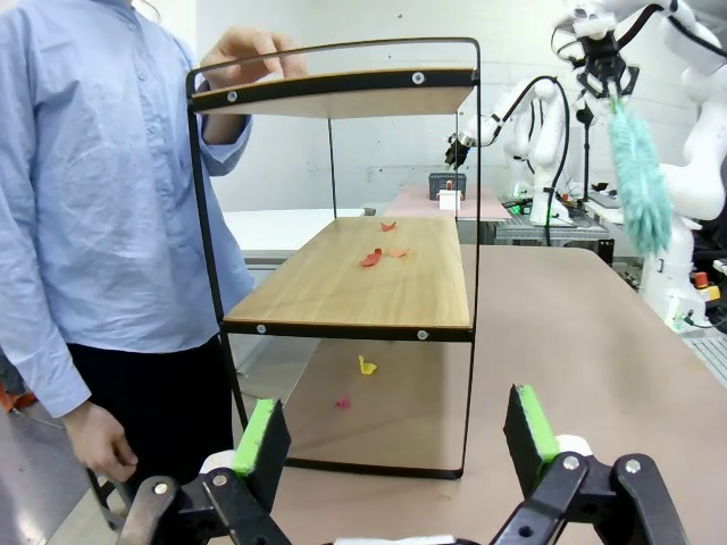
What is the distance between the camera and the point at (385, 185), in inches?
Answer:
141.1
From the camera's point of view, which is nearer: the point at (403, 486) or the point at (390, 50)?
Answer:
point at (403, 486)
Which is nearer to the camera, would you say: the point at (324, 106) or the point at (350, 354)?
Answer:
point at (324, 106)
